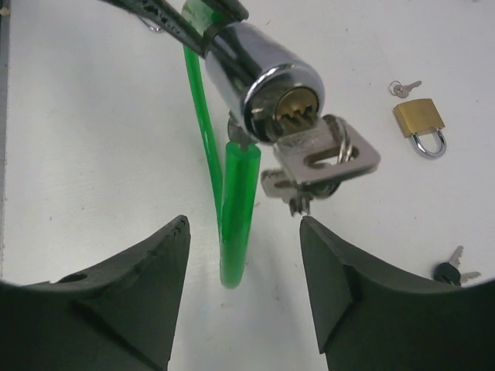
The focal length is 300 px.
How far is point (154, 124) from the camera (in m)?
0.323
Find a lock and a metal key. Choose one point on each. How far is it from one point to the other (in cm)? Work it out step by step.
Lock: at (418, 116), depth ~ 34.4 cm
Metal key: at (401, 90), depth ~ 37.1 cm
Gap in the image plane ~ 3.9 cm
Depth gap = 37.1 - 34.4 = 2.7 cm
Straight-line distance = sqrt(gap in the image plane**2 + depth gap**2) = sqrt(3.9**2 + 2.7**2) = 4.7 cm
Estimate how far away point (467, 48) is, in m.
0.410
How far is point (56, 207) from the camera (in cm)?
28.4
